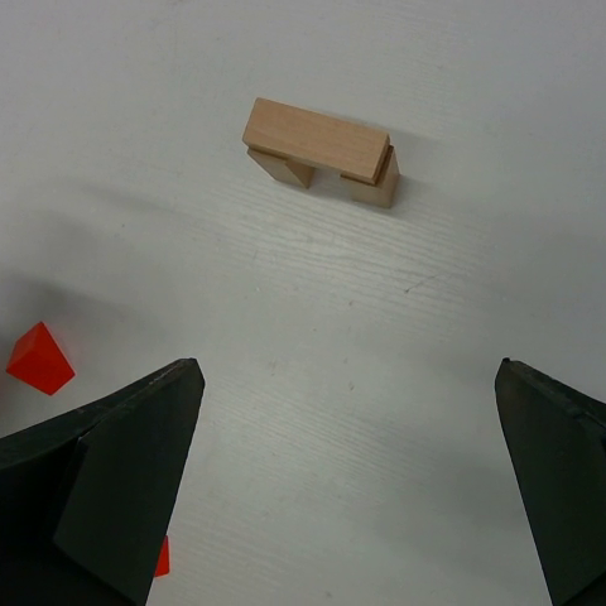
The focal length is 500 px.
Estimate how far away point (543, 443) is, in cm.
11.0
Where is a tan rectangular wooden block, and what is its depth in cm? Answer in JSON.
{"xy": [308, 138], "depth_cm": 25.6}
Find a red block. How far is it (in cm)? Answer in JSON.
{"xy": [39, 365], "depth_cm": 33.2}
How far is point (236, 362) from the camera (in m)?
0.323
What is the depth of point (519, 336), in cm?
29.3
